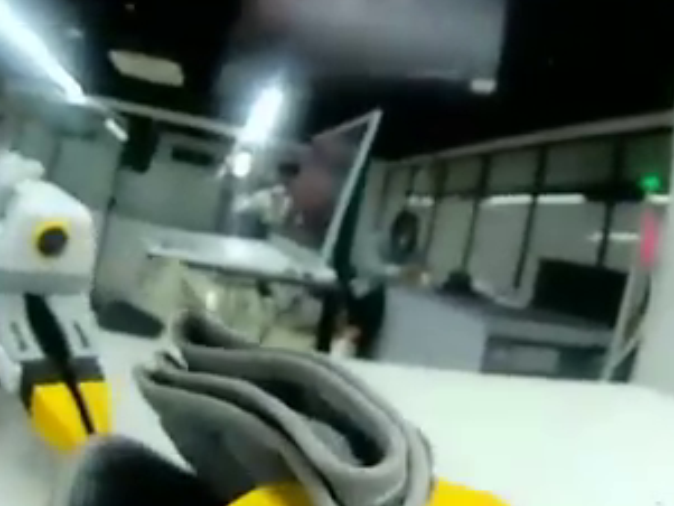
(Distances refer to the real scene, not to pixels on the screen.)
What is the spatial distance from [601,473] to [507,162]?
4671 millimetres

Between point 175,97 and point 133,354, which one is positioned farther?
point 175,97

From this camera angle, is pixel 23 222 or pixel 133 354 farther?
pixel 133 354

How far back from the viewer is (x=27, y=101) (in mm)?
3791

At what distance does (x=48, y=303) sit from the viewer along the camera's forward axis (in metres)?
0.278

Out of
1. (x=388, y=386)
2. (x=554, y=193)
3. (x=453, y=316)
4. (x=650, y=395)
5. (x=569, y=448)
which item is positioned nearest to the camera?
(x=569, y=448)

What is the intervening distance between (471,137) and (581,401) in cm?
478.7

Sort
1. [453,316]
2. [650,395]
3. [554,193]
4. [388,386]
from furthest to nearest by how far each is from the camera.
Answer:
[554,193]
[453,316]
[650,395]
[388,386]

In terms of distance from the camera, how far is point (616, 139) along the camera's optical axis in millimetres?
3464

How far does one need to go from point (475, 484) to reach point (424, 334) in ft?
7.557

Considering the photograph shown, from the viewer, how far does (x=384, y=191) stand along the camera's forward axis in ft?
18.559

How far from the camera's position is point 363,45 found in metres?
0.735

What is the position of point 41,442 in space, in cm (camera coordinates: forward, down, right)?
(28.5, 14.0, -22.3)

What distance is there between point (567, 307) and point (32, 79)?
530.8cm

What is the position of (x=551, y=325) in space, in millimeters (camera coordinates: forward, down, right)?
(2416, 404, 1185)

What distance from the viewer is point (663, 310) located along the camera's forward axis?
2.341 metres

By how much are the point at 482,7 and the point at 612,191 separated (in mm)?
3523

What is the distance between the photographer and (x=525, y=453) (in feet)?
1.589

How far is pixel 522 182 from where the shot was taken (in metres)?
4.441

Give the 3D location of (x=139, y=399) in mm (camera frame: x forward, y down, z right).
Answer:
(421, 142, -194)

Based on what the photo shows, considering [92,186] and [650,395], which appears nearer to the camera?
[650,395]

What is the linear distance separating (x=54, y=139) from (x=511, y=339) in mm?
4277

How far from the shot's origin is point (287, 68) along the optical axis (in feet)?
2.762
